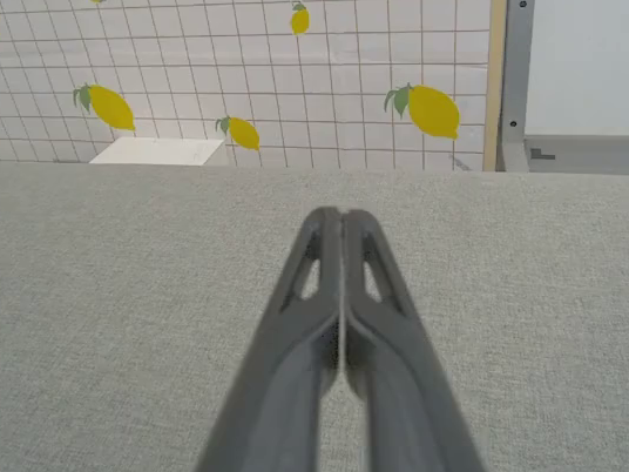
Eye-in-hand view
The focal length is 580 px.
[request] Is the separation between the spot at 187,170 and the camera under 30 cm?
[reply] No.
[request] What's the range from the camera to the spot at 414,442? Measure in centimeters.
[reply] Approximately 6.8 cm.
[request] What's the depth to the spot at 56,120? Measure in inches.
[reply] Approximately 43.9 in.
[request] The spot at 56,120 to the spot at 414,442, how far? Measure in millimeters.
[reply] Approximately 1194 mm.
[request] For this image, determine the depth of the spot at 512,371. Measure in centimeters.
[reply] Approximately 26.9 cm.
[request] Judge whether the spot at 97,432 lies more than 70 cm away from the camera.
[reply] No.
